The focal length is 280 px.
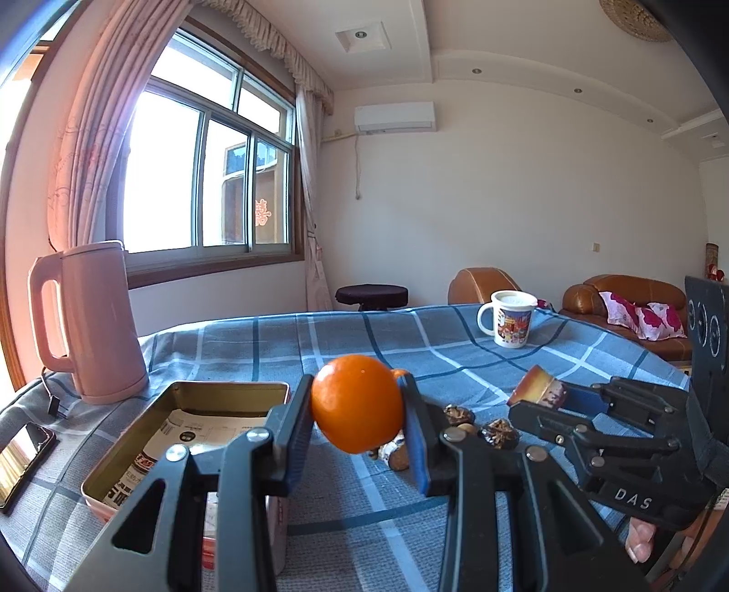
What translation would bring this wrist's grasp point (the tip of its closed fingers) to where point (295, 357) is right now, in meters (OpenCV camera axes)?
(-0.101, 0.041, 0.319)

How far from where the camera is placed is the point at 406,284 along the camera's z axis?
2.62m

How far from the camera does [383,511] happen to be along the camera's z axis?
0.555 ft

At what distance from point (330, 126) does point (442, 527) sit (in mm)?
3148

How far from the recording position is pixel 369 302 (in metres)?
2.20

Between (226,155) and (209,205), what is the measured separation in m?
0.40

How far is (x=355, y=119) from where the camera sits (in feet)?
7.46

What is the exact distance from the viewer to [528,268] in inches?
89.68

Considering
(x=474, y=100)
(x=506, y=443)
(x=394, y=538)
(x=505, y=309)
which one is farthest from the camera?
(x=474, y=100)

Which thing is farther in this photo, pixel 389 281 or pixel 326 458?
pixel 389 281

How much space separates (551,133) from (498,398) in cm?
311.5

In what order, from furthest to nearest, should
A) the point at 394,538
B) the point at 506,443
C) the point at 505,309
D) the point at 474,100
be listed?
the point at 474,100
the point at 505,309
the point at 506,443
the point at 394,538

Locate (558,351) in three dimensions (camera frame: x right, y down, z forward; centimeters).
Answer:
(38.4, 7.5, 42.3)

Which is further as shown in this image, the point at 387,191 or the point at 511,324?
the point at 387,191

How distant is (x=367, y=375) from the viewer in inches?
3.90

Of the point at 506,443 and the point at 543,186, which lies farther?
the point at 543,186

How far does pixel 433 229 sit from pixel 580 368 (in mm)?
2284

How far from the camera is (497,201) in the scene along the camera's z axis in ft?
7.31

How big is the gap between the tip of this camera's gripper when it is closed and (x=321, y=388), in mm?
35

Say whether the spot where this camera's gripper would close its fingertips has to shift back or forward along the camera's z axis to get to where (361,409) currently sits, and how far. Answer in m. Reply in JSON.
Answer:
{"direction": "back", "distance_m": 0.039}

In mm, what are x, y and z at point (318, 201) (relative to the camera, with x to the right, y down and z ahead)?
(-383, -1122, 2652)

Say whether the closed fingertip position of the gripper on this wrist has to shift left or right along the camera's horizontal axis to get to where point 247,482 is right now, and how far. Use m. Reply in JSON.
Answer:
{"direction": "left", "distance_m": 0.027}

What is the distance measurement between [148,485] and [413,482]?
0.687ft

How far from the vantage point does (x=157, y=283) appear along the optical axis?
3.420 feet

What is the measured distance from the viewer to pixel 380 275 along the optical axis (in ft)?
8.74

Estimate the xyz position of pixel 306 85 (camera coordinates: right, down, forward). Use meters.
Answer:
(-0.442, -1.995, 1.830)

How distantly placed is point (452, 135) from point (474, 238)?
105.4 cm
